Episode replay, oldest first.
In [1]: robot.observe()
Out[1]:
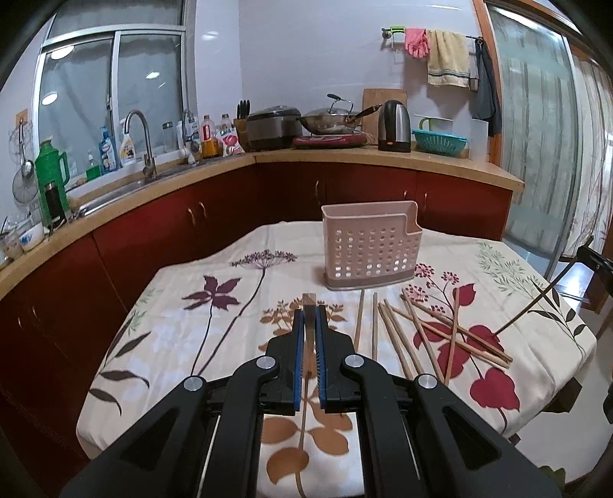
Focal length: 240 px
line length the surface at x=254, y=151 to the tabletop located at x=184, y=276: 36.0 inches
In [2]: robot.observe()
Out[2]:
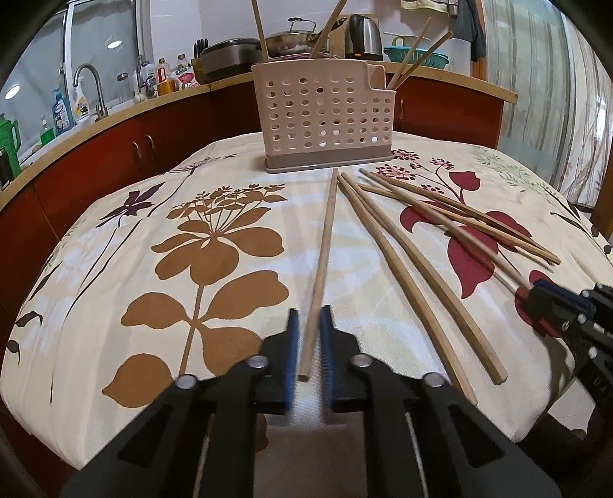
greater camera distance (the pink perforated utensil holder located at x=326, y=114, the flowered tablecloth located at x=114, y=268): the pink perforated utensil holder
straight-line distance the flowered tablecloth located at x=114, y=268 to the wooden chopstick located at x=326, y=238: 8.3 inches
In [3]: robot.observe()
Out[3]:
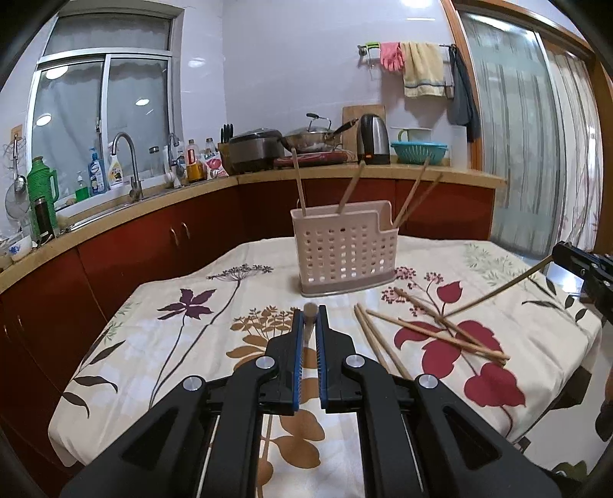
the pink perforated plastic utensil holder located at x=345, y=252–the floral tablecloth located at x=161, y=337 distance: 13.7 inches
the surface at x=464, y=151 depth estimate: 33.1 inches
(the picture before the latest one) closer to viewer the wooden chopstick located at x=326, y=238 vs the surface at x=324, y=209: the wooden chopstick located at x=326, y=238
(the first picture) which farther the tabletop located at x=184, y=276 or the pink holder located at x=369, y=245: the tabletop
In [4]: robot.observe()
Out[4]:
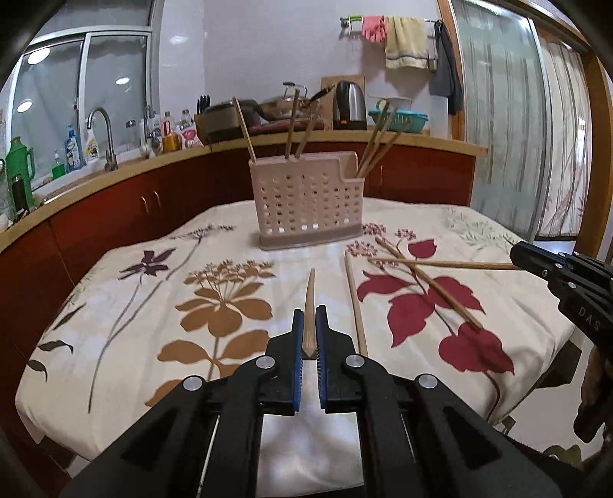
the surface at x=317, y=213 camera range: 14.7 inches
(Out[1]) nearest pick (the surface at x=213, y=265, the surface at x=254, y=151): the surface at x=213, y=265
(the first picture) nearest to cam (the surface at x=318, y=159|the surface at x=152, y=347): the surface at x=152, y=347
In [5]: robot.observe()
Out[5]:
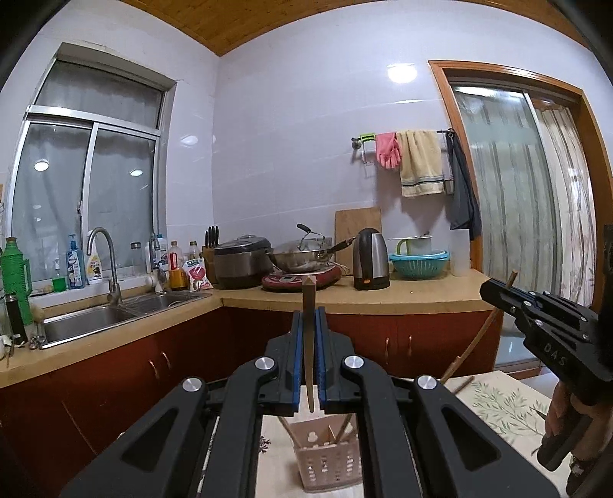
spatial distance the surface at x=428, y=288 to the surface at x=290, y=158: 43.3 inches
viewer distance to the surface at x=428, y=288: 30.8 inches
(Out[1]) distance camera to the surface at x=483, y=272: 17.3 inches
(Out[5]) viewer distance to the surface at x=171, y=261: 44.6 inches
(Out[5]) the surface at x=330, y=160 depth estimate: 50.8 inches
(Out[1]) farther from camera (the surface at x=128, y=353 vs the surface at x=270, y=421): the surface at x=128, y=353
